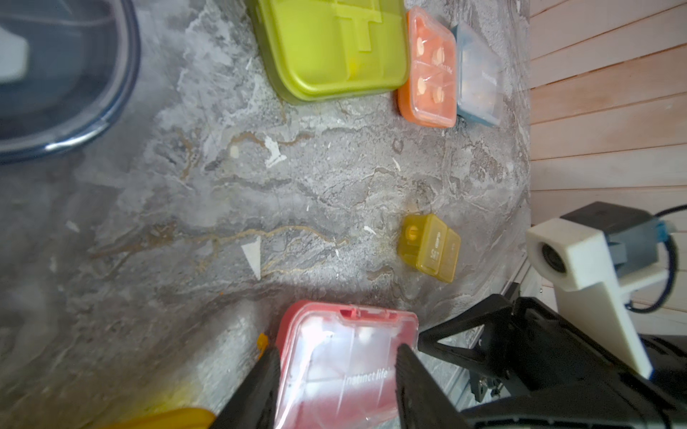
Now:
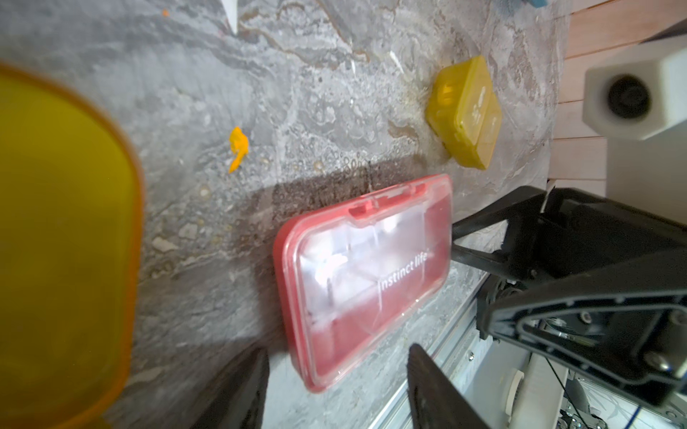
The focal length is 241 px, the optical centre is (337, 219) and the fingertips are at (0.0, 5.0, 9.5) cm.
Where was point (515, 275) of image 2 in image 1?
[493, 373]
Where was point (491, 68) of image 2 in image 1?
[453, 184]
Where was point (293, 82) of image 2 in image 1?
[296, 286]
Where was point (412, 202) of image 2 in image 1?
[384, 323]
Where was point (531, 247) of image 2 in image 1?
[505, 349]
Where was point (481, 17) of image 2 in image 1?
[438, 157]
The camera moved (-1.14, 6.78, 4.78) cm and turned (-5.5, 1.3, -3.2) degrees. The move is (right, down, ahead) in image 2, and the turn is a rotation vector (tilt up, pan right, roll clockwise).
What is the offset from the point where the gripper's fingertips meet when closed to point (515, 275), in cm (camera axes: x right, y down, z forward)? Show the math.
Same point in image 1: (493, 373)
Lens distortion: small, but non-square pixels can throw off triangulation
Estimated depth: about 17.4 cm
Right of the camera: about 12.9 cm
Down from the camera: about 3.8 cm
Offset = (right, down, depth) - fingertips = (12.9, 3.8, 17.4) - (0.0, 5.0, 9.5) = (12.9, -1.2, 7.9) cm
Between the fingers? no
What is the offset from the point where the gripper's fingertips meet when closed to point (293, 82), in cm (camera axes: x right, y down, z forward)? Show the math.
Same point in image 1: (296, 286)
Lens distortion: small
Corrected for the turn = (296, 286) rotated by (5.5, -1.3, 3.2) degrees = (288, 259)
Parallax in y = 259 - 82 = 177 px
Pixels from centre = 259 - 219 = 40 px
Depth = (focal length * move down - pixels from centre * move ahead) / parallax = (241 * 6.78 - 40 * 4.78) / 177 = (1633.98 - 191.2) / 177 = 1442.78 / 177 = 8.2 cm
Right of the camera: about -1.5 cm
Down from the camera: about -4.4 cm
Offset = (right, down, depth) - fingertips = (-1.5, -4.4, 8.2) - (0.0, 5.0, 9.5) = (-1.5, -9.4, -1.3) cm
Between the fingers? no
